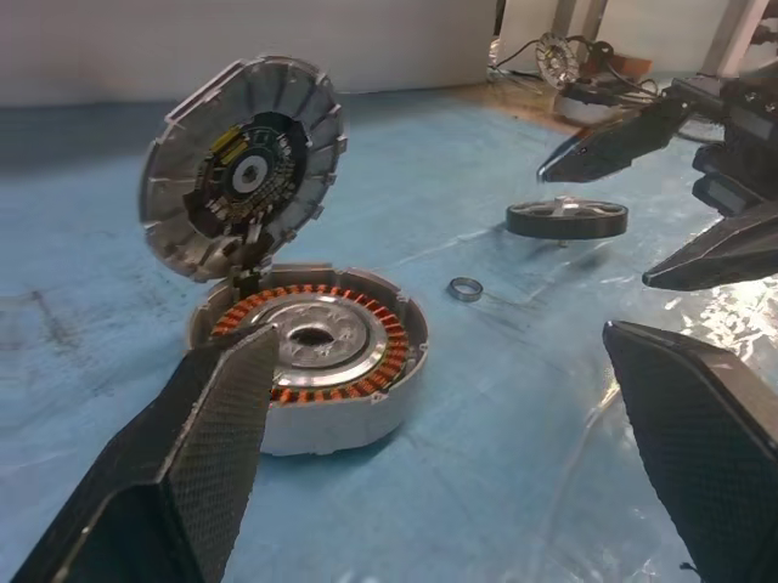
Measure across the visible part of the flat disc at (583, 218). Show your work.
Real size: about 7.9 cm
Endpoints: (506, 218), (627, 218)
Apparent size = 627 - 506 = 121 px
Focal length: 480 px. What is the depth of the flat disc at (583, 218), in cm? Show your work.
Depth = focal length * real size / apparent size = 480 * 7.9 / 121 = 31.3 cm
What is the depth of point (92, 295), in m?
0.234
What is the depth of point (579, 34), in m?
0.995
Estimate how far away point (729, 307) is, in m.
0.297
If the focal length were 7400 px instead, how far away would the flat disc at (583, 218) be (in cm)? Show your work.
Depth = focal length * real size / apparent size = 7400 * 7.9 / 121 = 483.1 cm
